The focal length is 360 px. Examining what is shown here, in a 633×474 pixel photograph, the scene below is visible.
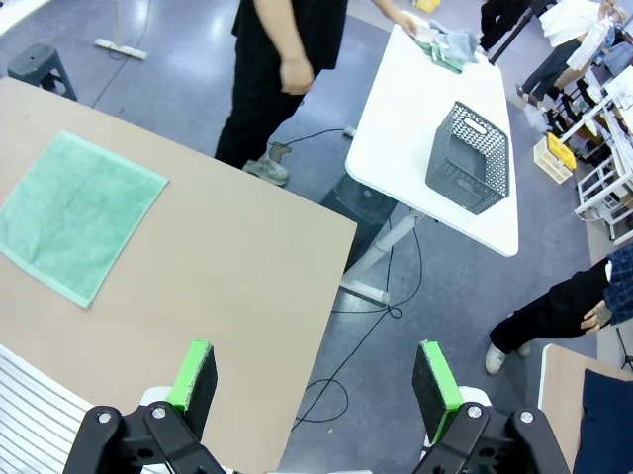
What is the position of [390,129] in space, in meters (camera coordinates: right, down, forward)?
(0.220, -0.350, 1.036)

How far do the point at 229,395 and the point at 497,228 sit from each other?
2.895ft

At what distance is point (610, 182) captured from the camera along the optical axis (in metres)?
2.735

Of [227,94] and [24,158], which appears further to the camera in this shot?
[227,94]

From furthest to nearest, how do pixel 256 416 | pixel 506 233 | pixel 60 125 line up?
pixel 506 233 → pixel 60 125 → pixel 256 416

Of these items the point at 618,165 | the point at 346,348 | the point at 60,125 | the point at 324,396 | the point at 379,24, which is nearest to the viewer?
the point at 60,125

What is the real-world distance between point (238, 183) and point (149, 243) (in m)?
0.245

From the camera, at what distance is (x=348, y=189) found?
147.5cm

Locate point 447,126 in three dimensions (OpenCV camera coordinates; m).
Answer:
(0.388, -0.353, 0.983)

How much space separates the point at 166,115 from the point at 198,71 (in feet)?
1.489

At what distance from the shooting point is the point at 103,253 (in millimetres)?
637

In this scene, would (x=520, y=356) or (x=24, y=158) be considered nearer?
(x=24, y=158)

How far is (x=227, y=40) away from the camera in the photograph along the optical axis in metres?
2.296

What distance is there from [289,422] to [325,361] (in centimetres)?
98.1

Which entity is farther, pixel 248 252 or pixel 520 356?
pixel 520 356

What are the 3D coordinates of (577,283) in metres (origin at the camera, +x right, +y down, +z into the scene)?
(1.101, 0.166, 1.232)

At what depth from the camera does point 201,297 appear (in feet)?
2.192

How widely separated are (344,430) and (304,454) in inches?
8.57

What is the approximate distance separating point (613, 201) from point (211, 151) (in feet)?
12.758

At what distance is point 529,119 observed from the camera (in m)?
3.183

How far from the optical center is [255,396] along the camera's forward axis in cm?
62.2

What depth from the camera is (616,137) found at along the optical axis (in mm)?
2383

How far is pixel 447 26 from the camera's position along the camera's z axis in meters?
3.486
